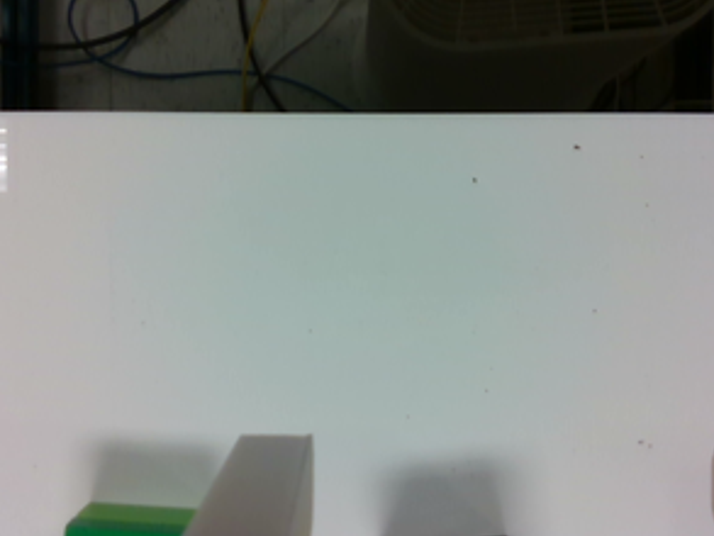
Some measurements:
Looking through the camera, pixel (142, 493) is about 33 centimeters away.
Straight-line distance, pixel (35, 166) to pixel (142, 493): 15 centimeters.
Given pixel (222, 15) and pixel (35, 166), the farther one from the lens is pixel (222, 15).
